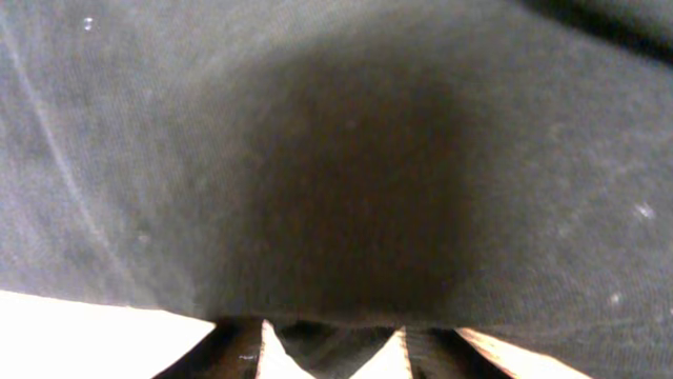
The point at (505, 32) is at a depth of 6.5 centimetres.
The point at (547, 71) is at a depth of 6.5 centimetres.
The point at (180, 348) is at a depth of 11.8 centimetres.
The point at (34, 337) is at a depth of 12.8 centimetres.
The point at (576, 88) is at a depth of 6.5 centimetres.
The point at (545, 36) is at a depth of 6.3 centimetres.
